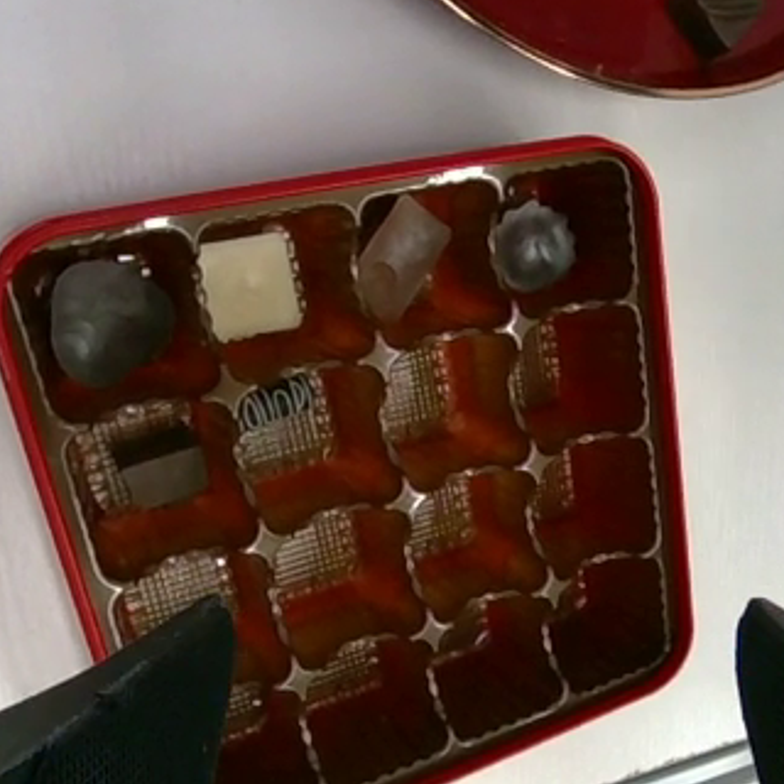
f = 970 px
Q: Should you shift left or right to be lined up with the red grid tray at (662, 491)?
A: Right.
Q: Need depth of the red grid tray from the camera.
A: 12.6 inches.
